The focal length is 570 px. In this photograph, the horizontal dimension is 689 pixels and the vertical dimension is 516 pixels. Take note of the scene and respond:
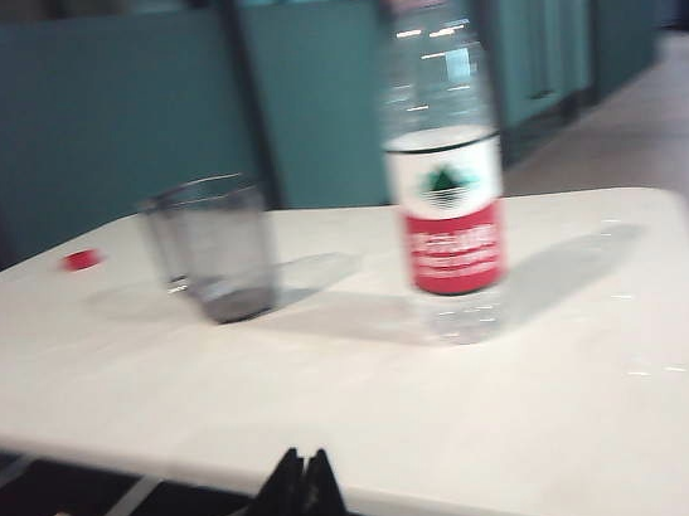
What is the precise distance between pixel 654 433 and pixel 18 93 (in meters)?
1.683

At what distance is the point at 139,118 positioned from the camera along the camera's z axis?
5.927 feet

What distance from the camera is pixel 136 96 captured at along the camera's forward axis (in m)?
1.796

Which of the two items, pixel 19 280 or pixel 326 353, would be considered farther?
pixel 19 280

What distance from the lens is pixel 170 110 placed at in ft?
6.215

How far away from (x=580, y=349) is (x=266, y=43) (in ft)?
6.994

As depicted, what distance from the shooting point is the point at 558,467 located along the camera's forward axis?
254 millimetres

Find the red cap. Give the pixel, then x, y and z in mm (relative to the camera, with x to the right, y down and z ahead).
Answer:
(82, 258), at (-295, 1, 661)

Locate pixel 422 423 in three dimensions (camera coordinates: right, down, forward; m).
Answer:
(0.041, 0.087, 0.300)

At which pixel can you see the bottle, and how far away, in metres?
[445,162], 0.318 metres

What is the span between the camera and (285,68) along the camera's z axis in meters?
2.313

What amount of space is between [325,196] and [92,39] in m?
1.134

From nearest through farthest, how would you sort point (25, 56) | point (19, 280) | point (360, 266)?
point (360, 266), point (19, 280), point (25, 56)

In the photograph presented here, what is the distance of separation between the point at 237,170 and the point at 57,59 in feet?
2.269

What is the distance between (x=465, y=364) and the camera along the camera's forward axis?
0.344 metres

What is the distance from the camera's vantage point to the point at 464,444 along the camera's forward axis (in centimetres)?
27.9

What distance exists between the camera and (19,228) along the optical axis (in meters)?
1.542

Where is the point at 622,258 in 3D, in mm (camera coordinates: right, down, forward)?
(219, 0, 444)

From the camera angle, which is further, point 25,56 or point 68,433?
point 25,56
